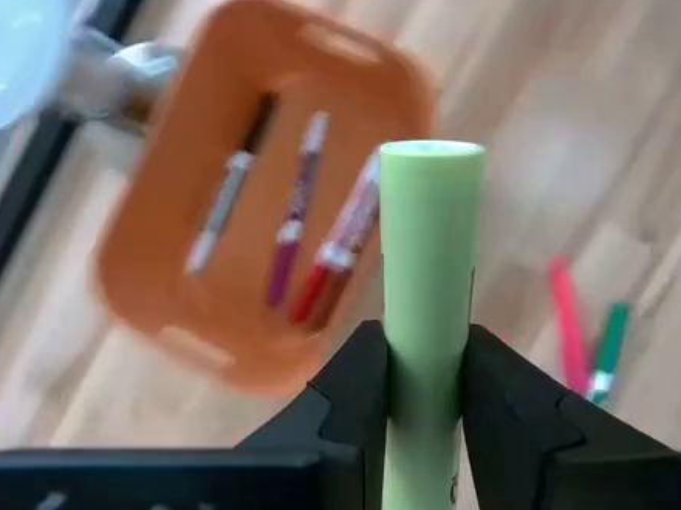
- How much distance separates the camera from the light green marker seen at (x=427, y=275)? No need to be exact.
- Roughly 8 centimetres
- camera to pixel (x=446, y=246) distance pls
No need to be exact.
- Roughly 8 centimetres
- Do you think pixel (x=166, y=427) or pixel (x=400, y=280) is closer to the camera?
- Pixel (x=400, y=280)
- Would pixel (x=680, y=101) be more than 40 centimetres from the camera in this shot? Write 1 for yes and 0 for no.
- 0
- How far into the scene is pixel (x=226, y=445), counting from the camera? No need to be exact.
- Roughly 36 centimetres
- Range to pixel (x=551, y=178)? No need to be exact.
- Roughly 33 centimetres
- Find the depth of pixel (x=530, y=333). No need to be exact.
- Roughly 32 centimetres
